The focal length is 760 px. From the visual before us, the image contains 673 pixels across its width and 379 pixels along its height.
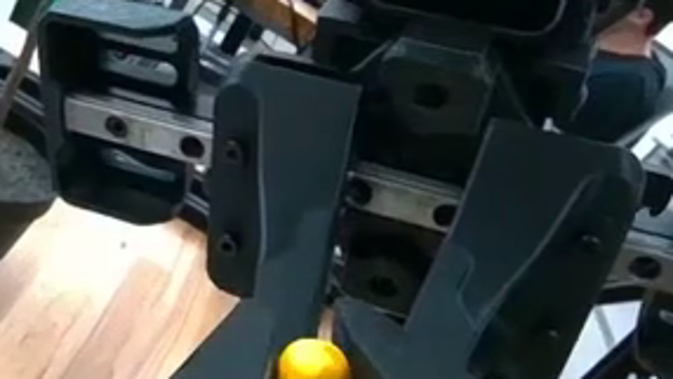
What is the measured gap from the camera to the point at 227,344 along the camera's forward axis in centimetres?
8.7

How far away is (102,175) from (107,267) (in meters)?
0.47

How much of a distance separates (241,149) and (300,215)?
0.02 meters

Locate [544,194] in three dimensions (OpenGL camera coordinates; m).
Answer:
(0.037, -0.001, -0.141)

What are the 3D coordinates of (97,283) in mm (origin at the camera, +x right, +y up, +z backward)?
(-199, -78, -615)

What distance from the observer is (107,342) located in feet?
1.86

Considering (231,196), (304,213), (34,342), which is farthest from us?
(34,342)

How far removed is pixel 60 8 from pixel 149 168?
0.05 meters

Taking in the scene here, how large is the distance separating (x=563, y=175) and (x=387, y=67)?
0.139 ft

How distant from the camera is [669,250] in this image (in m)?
0.16

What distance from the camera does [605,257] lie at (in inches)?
5.78

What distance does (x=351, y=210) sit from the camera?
178mm

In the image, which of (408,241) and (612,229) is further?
(408,241)

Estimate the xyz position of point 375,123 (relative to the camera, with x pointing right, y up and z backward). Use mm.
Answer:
(8, 14, -168)

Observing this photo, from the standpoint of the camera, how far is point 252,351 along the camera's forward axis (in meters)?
0.09

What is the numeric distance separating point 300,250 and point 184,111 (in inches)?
2.44

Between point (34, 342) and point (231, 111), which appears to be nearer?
point (231, 111)

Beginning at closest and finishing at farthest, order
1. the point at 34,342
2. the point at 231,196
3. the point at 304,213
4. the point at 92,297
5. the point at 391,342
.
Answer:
the point at 391,342
the point at 304,213
the point at 231,196
the point at 34,342
the point at 92,297

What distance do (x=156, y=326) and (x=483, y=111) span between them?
503 mm

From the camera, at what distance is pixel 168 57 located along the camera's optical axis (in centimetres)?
17.7

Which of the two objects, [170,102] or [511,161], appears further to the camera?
[170,102]

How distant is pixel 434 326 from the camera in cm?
12.8

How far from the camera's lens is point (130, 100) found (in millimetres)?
182
